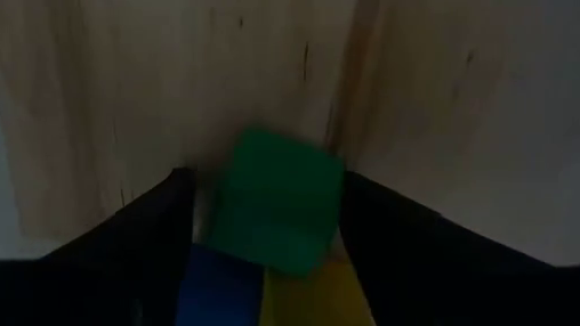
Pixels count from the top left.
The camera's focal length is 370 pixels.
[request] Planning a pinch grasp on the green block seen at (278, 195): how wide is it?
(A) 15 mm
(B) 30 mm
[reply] B
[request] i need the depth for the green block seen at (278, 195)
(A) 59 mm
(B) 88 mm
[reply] B
